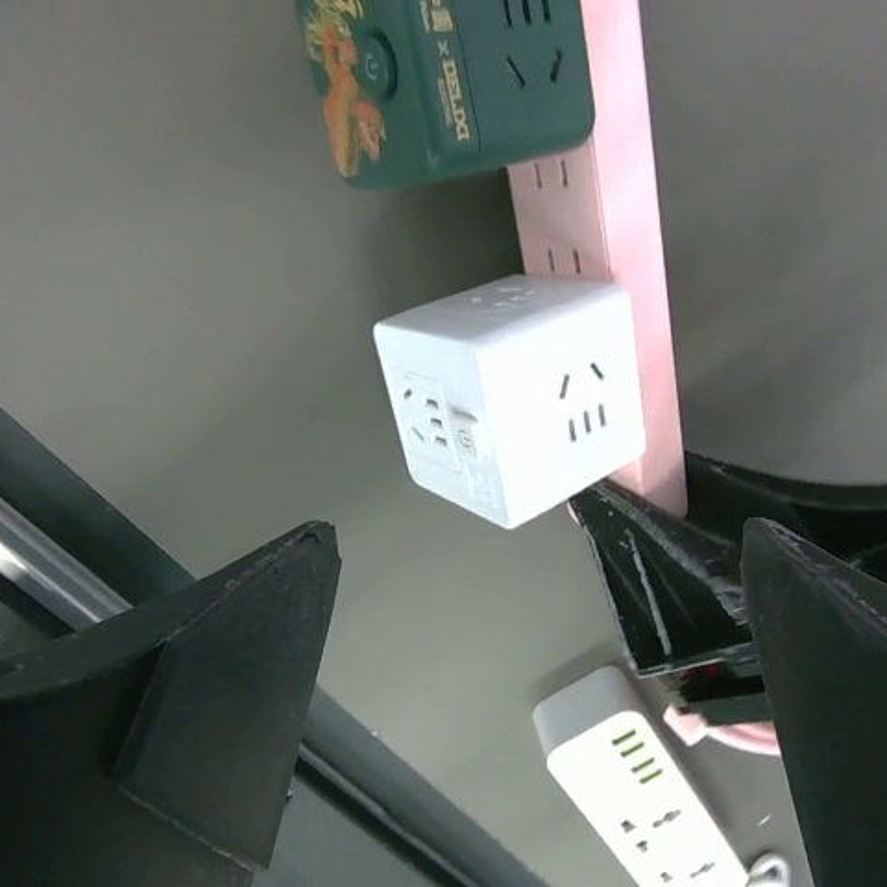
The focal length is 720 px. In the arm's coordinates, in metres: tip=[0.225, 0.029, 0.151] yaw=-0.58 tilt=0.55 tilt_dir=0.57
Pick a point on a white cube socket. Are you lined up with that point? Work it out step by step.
White cube socket: pixel (512, 374)
Where the gripper would land: (487, 438)
Error right in the picture ≈ 0.008 m
Error up in the picture ≈ 0.016 m
Picture right, in the arm's axes = (cos(yaw), sin(yaw)) = (cos(-0.58), sin(-0.58)) = (0.836, -0.548)
Picture up, in the arm's axes = (-sin(yaw), cos(yaw)) = (0.548, 0.836)
Move = error right * picture right + error up * picture up = 0.008 * (0.836, -0.548) + 0.016 * (0.548, 0.836) = (0.015, 0.009) m
Target = tip + move = (0.225, 0.029) + (0.015, 0.009) = (0.240, 0.038) m
Length of the move = sqrt(0.015^2 + 0.009^2) = 0.017 m
Lined up (within 0.02 m)? 0.017 < 0.02, so yes
